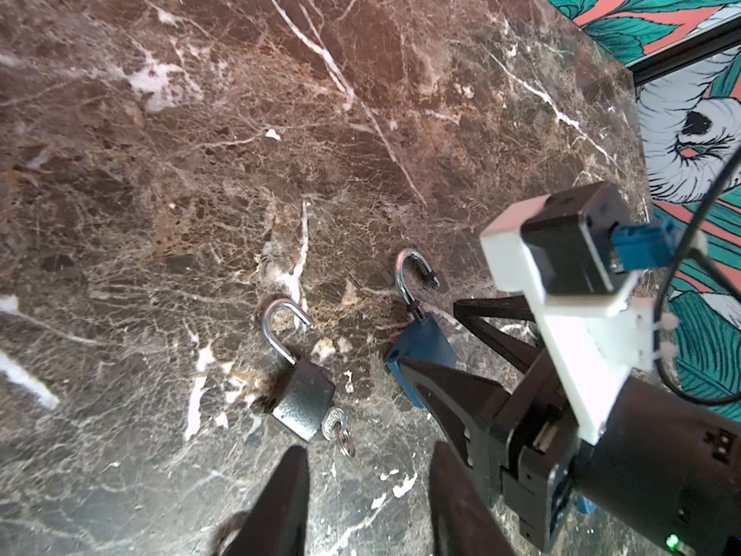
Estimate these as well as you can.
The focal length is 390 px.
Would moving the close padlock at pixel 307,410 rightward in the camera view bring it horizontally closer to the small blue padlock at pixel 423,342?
yes
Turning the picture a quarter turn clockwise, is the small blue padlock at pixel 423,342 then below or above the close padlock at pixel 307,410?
below
